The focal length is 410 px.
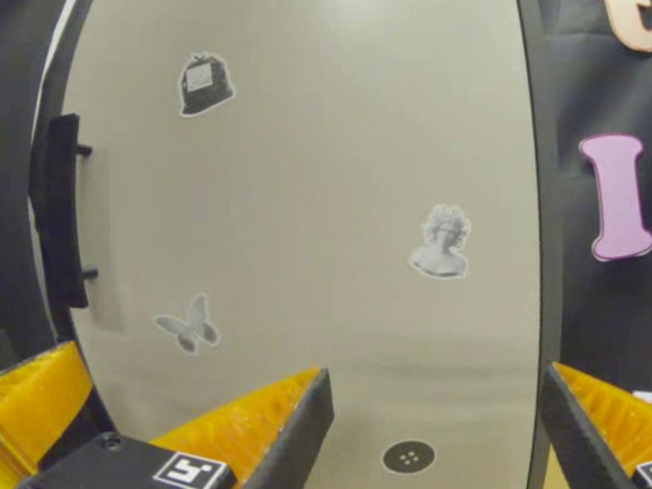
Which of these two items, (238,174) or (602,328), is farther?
(602,328)

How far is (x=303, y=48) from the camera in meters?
0.220

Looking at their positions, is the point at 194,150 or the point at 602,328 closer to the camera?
the point at 194,150

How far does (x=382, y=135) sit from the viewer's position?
21.9 centimetres

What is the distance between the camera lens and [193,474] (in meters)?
0.077

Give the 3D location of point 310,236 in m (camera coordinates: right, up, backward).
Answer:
(-0.009, 0.005, -0.229)

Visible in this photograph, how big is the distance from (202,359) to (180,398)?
1.68 inches

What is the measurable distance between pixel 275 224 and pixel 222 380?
0.121 m

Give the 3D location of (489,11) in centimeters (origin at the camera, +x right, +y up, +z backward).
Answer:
(9.5, 17.1, -20.2)

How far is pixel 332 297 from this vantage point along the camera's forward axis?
231 millimetres

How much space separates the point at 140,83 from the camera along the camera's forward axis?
0.237 meters

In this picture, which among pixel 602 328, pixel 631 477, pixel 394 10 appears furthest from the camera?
pixel 602 328

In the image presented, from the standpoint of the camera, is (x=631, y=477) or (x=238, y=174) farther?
(x=238, y=174)

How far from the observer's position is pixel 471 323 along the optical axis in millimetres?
223

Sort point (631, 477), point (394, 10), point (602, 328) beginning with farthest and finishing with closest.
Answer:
point (602, 328) > point (394, 10) > point (631, 477)

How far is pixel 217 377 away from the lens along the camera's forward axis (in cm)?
24.5

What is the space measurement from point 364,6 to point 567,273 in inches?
26.08

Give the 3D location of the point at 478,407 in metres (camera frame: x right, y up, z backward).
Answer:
(0.092, -0.123, -0.229)

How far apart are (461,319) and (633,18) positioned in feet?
3.013

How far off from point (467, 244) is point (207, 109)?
18.3 centimetres

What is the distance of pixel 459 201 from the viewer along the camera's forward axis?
21.6 centimetres

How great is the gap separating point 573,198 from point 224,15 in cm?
68.3

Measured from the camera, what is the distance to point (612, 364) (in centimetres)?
65.0
